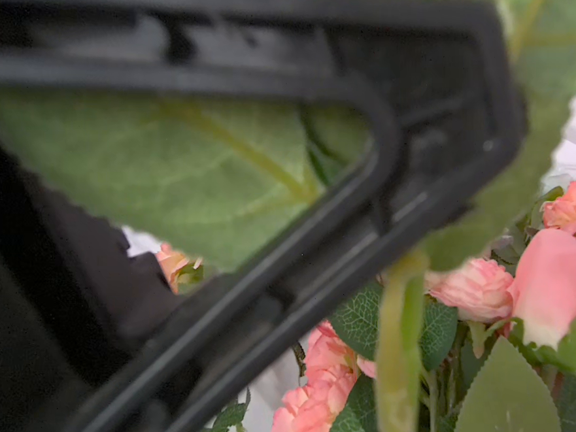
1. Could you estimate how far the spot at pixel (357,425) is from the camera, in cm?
Around 17.9 cm.
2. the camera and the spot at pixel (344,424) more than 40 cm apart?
no
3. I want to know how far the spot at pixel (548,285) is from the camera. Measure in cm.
That's 17.3 cm.
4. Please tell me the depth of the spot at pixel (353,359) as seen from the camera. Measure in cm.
Maybe 22.2 cm.
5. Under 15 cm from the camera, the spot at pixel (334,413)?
no
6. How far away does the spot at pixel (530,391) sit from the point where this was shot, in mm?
Somewhere near 158 mm.
